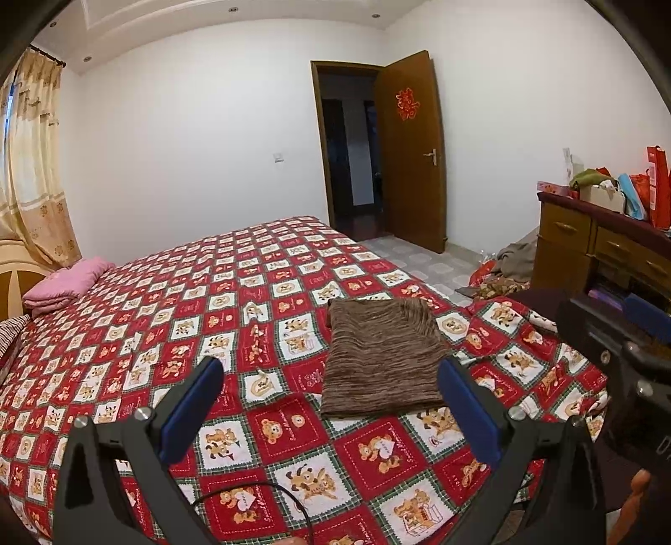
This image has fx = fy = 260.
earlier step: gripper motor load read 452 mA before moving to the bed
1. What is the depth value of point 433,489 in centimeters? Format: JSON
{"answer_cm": 21.7}
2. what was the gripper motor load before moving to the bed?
the gripper motor load was 452 mA.
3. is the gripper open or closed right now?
it's open
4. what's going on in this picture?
a bedroom seen from a gripper camera, with a folded brown cloth lying on a bed covered in a red and white checked bedspread, an open door at the back and a cluttered wooden desk on the right.
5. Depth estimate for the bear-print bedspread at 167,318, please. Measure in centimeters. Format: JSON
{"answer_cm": 61.0}
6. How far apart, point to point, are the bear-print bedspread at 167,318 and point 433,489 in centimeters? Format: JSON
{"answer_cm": 71.0}
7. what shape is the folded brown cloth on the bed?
roughly rectangular
